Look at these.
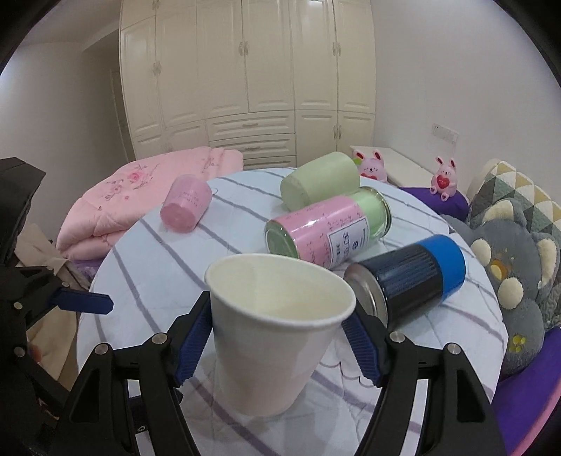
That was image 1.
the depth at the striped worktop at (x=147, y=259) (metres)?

0.25

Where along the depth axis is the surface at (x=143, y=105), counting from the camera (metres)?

1.44

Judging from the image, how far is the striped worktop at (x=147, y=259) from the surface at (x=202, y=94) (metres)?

1.85

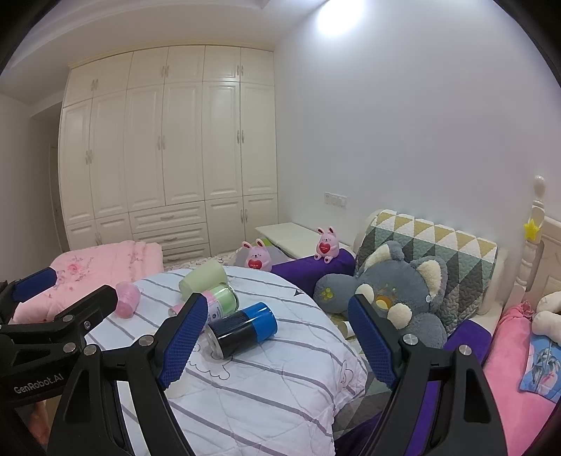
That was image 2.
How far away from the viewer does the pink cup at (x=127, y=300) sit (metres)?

0.39

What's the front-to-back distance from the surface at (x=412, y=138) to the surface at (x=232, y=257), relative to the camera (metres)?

0.81

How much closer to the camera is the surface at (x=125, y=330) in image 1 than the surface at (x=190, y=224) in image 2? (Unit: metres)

1.87

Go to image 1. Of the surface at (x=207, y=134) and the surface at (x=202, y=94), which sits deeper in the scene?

surface at (x=207, y=134)

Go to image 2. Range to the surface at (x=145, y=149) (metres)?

1.64

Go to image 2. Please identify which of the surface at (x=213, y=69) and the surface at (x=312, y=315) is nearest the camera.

surface at (x=312, y=315)

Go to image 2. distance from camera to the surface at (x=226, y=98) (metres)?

1.82

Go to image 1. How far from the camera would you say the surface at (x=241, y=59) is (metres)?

1.33

